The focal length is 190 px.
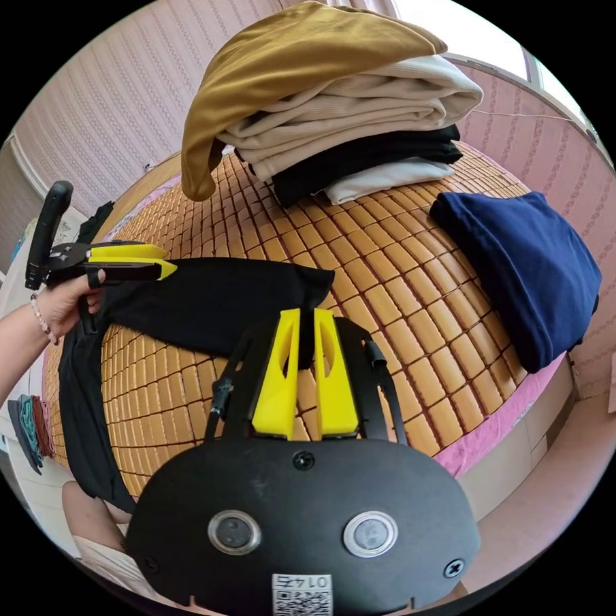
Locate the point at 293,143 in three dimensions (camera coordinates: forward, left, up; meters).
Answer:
(0.186, 0.017, 0.204)

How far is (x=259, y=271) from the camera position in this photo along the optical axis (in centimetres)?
23.0

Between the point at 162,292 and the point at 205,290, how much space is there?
0.099 meters

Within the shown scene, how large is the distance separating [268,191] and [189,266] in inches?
7.98

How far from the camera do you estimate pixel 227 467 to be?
1.56 inches

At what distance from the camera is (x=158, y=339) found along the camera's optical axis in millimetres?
231

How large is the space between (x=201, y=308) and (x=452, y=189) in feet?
1.464

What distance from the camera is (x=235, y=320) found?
0.686 feet

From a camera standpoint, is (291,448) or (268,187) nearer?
(291,448)

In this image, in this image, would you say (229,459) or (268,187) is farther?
(268,187)

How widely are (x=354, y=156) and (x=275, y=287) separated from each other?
8.98 inches

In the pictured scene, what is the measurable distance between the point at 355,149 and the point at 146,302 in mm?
411

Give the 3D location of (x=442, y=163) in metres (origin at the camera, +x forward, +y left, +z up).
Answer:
(0.241, -0.250, 0.268)

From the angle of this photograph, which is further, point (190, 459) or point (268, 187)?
point (268, 187)

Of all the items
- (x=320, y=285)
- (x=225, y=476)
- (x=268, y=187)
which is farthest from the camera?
(x=268, y=187)

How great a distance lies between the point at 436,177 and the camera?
246 millimetres

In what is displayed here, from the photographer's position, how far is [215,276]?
243mm

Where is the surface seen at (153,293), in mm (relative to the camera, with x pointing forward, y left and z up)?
(260, 260, 25)

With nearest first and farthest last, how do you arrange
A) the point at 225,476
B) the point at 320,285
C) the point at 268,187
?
1. the point at 225,476
2. the point at 320,285
3. the point at 268,187

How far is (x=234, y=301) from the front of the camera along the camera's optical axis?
0.723 ft

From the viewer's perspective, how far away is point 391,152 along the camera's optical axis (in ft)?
0.754

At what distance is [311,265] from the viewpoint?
0.225 meters

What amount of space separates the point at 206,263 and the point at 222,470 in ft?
0.910
